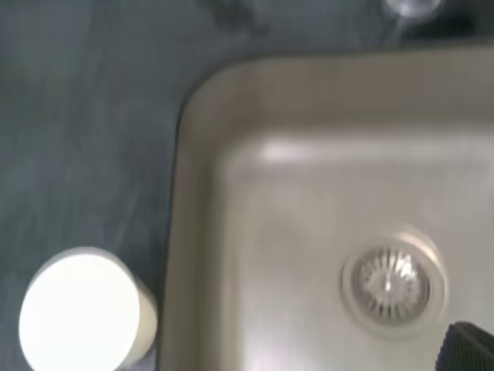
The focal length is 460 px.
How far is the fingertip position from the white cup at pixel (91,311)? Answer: 20.8cm from the fingertips.
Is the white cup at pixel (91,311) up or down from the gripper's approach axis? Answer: It's down in the gripper's frame.
